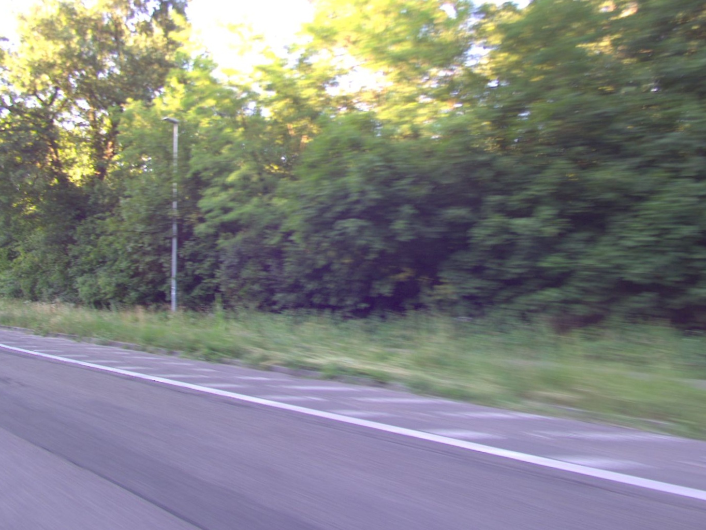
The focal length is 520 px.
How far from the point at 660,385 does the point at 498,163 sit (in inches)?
259

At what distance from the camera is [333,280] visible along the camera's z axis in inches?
654

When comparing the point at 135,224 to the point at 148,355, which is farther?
the point at 135,224

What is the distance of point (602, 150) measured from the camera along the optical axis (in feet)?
44.9

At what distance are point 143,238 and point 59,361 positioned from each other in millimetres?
13739

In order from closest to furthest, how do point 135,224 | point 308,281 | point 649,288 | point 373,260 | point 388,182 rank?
point 649,288, point 388,182, point 373,260, point 308,281, point 135,224

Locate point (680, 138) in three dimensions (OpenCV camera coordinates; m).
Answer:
(6.95, -2.62, 11.73)

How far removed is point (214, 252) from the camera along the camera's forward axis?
21259 mm

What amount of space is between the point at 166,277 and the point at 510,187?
15.5 metres

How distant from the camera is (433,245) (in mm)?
14259

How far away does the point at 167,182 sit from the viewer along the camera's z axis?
2313 centimetres

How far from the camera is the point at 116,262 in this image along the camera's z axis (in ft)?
84.9

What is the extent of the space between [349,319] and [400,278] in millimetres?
3810

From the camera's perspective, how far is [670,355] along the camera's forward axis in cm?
1059

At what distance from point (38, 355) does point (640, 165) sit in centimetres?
1481

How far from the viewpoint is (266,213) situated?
18.2m

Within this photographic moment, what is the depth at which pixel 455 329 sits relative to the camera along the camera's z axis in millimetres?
13844

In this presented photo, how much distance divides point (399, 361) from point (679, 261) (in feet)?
19.7

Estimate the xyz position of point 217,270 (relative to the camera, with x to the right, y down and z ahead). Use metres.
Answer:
(-5.67, 0.23, 21.07)

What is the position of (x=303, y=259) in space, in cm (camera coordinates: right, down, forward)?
(-172, -16, 1753)

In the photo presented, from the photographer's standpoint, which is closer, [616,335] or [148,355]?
[616,335]

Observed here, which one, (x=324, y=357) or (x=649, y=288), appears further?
(x=649, y=288)

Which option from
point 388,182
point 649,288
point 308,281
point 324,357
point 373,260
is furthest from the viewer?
point 308,281
